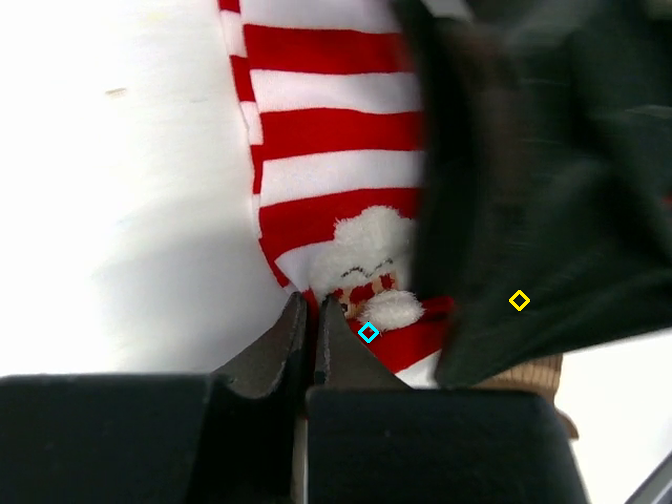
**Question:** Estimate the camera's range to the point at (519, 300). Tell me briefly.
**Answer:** 11.4 cm from the camera.

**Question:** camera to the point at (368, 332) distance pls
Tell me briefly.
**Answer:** Estimated at 15.1 cm.

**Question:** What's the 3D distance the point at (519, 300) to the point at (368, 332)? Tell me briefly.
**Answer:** About 5.6 cm.

